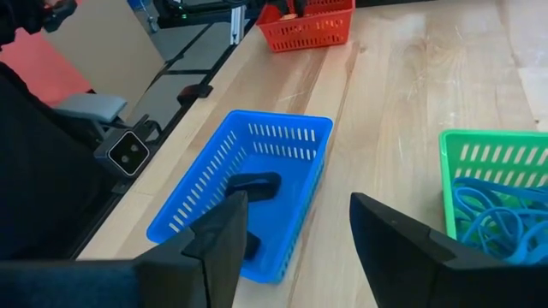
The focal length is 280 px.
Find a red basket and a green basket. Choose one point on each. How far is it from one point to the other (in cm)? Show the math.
Red basket: pixel (318, 30), depth ≈ 42.7 cm
Green basket: pixel (497, 156), depth ≈ 21.1 cm
Offset in the image plane ≈ 21.9 cm
Depth offset = 42.7 - 21.1 = 21.6 cm
Total distance = √(offset in the image plane² + depth offset²) = √(21.9² + 21.6²) = 30.8 cm
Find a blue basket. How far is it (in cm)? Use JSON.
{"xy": [261, 141], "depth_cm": 30.5}
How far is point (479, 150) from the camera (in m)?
0.212
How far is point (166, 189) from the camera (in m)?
0.323
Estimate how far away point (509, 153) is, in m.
0.207
